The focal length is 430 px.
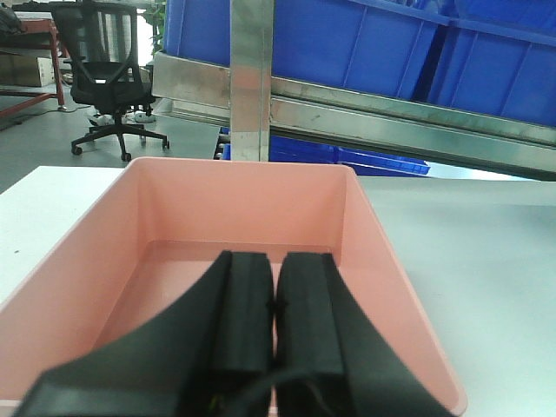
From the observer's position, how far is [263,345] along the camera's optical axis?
3.11 inches

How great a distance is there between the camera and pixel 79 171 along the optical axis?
0.70m

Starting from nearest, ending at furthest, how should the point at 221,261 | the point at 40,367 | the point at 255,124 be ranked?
the point at 221,261 → the point at 40,367 → the point at 255,124

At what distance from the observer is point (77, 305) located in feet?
1.06

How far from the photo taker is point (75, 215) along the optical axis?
56.4 centimetres

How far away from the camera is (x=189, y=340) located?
2.80 inches

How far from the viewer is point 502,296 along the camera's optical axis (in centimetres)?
45.2

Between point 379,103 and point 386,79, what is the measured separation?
0.167ft

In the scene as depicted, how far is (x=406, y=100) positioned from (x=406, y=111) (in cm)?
2.0

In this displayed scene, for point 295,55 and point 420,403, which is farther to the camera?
point 295,55

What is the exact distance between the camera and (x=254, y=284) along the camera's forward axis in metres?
0.10

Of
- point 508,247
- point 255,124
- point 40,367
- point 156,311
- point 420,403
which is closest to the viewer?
point 420,403

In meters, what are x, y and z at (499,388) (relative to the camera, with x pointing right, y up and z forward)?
(0.182, -0.157, 0.346)

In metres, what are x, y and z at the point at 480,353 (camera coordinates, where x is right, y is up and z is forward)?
(0.182, -0.141, 0.379)

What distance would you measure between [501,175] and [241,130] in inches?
20.22

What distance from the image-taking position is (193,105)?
29.17 inches

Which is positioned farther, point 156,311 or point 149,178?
point 149,178

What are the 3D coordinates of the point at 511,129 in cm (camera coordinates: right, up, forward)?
(43.4, 10.9, 78.7)

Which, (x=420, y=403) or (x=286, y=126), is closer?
(x=420, y=403)

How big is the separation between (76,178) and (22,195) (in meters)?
0.08

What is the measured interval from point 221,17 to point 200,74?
9.4 centimetres

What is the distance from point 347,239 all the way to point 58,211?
37.5 centimetres

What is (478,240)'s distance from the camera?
1.831 ft
